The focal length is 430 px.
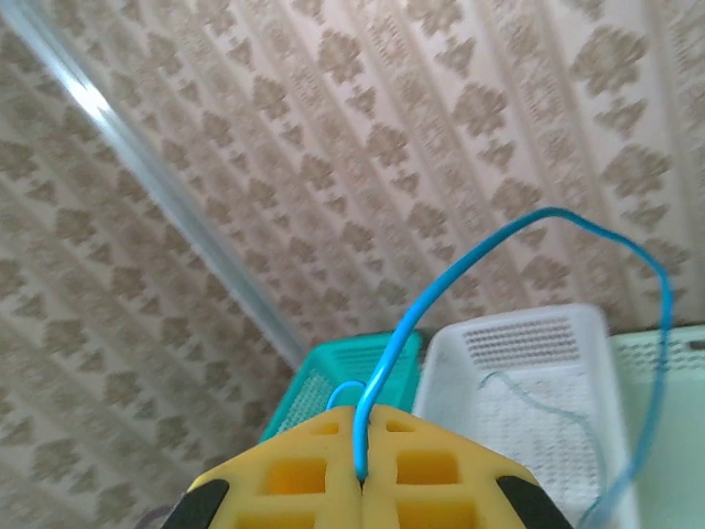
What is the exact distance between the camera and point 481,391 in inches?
28.63

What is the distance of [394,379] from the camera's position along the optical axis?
0.845m

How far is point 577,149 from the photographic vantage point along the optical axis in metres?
0.511

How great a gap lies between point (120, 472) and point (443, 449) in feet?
2.870

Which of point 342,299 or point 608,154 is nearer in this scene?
point 608,154

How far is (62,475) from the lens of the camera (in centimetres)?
68.8

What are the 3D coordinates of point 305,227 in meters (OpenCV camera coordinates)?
(-0.093, -0.068, 0.803)

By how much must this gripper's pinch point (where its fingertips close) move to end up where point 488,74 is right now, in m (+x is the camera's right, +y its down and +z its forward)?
(0.154, -0.257, 0.406)

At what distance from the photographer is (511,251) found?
2.120 feet

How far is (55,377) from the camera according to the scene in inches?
27.57

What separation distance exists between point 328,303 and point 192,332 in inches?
11.50

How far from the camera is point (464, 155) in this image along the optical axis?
57.9cm

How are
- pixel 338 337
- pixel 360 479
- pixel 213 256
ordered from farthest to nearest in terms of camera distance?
pixel 338 337, pixel 213 256, pixel 360 479

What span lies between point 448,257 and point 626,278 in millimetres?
252

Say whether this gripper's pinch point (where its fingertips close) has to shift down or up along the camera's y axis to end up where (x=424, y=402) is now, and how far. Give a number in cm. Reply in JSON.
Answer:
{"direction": "down", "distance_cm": 17.1}

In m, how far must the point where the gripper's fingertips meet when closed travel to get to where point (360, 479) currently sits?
0.030

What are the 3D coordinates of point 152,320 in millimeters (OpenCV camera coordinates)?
(-398, 110, 839)

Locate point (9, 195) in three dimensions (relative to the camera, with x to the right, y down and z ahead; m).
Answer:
(-0.560, -0.111, 0.688)

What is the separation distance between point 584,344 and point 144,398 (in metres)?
0.771

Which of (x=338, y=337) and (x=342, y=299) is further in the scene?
(x=338, y=337)

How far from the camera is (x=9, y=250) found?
67.8cm

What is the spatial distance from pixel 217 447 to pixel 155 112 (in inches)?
26.67

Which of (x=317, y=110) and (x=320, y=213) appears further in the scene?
(x=320, y=213)

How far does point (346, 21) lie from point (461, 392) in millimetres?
575

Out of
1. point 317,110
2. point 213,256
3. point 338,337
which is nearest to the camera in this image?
point 317,110

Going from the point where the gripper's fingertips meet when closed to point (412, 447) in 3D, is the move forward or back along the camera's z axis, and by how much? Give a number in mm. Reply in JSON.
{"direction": "back", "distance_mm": 21}

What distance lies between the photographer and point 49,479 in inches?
26.54
